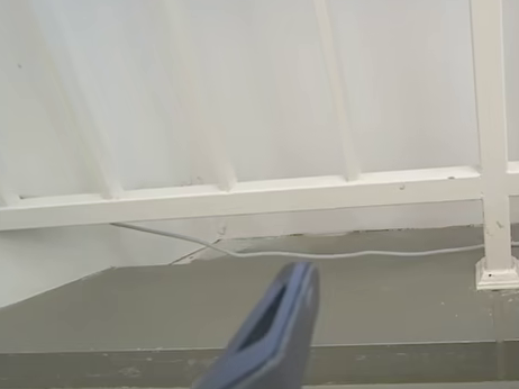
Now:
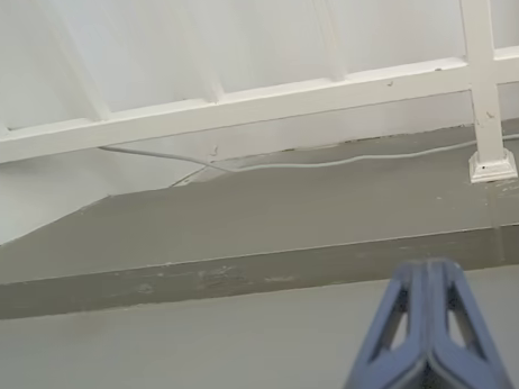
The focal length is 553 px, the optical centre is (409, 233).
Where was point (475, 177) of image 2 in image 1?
[481, 284]
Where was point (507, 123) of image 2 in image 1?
[516, 228]
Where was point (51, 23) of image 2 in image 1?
[75, 101]
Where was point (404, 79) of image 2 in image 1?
[417, 184]
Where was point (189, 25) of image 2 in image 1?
[209, 115]
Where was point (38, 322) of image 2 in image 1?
out of view
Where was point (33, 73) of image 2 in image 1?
[52, 144]
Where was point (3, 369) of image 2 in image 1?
out of view
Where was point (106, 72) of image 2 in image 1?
[125, 146]
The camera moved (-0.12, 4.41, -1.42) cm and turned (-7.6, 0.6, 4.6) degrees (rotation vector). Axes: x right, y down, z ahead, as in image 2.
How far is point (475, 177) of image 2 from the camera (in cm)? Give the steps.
Match in image 1: (481, 284)
Lens distortion: small
With the camera's turn undone = (481, 284) rotated by (7.6, -0.6, -4.6) degrees = (476, 205)
Parallax in y = 205 - 177 = 28 px
Pixels from centre = 205 - 233 = -28 px
Depth = (focal length · move down - pixels from centre · move ahead) / parallax = (553 · 4.41 - (-28) · (-1.42)) / 28 = (2438.73 - 39.76) / 28 = 2398.97 / 28 = 85.7 cm
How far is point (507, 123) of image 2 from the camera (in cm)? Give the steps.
Match in image 1: (516, 228)
Lens distortion: small
With the camera's turn undone = (516, 228) rotated by (7.6, -0.6, -4.6) degrees = (507, 146)
Parallax in y = 146 - 123 = 23 px
Pixels from centre = 146 - 233 = -87 px
Depth = (focal length · move down - pixels from centre · move ahead) / parallax = (553 · 4.41 - (-87) · (-1.42)) / 23 = (2438.73 - 123.54) / 23 = 2315.19 / 23 = 100.7 cm
